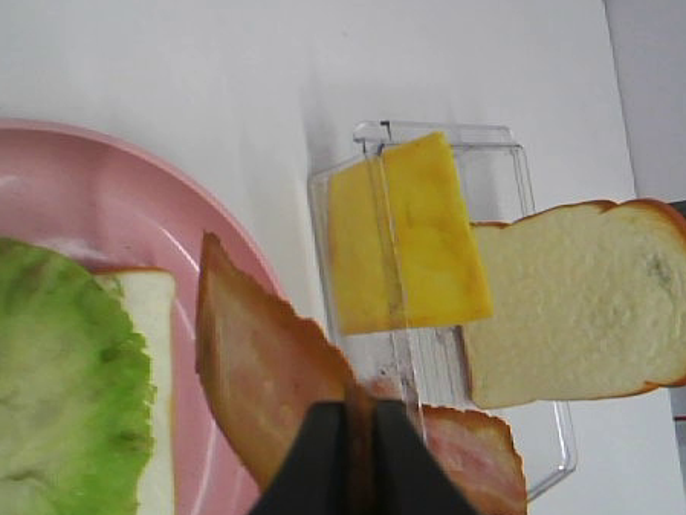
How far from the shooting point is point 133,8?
31.2 cm

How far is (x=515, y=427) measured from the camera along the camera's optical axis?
1.464 ft

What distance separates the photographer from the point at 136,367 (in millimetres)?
251

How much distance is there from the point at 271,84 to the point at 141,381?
0.555 ft

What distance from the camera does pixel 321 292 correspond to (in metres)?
0.367

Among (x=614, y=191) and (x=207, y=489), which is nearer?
(x=207, y=489)

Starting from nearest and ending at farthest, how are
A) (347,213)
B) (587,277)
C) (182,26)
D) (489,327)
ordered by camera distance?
(182,26) < (347,213) < (587,277) < (489,327)

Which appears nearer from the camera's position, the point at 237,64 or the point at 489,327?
the point at 237,64

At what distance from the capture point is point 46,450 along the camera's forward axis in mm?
229

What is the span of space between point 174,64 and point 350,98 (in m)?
0.112

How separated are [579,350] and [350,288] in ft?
0.432

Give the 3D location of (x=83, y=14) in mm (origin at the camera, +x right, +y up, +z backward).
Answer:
(-100, 94, -295)

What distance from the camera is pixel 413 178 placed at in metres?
0.321

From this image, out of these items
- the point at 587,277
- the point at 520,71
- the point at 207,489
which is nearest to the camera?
the point at 207,489

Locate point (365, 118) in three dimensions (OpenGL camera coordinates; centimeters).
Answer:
(1.3, 7.6, -41.2)

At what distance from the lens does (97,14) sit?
0.299m

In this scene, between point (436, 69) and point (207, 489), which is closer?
point (207, 489)

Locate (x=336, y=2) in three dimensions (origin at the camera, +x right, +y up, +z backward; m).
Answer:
(-0.003, 0.138, -0.408)

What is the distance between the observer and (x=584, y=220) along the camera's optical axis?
390mm

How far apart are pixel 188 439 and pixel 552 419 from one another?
22.9 centimetres

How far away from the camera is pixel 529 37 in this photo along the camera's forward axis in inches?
22.34

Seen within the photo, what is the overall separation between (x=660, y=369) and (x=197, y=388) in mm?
226

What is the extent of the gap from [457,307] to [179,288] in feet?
0.372
